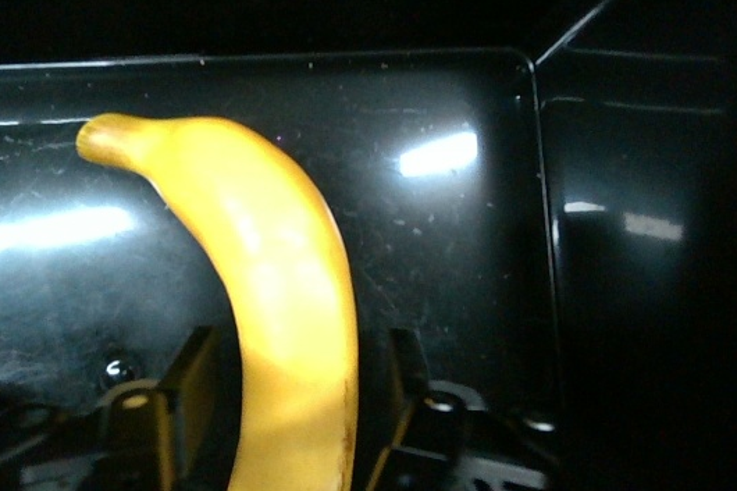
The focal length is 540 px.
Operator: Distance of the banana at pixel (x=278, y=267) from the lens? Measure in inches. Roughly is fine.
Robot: The banana at pixel (x=278, y=267) sits about 6 in away.
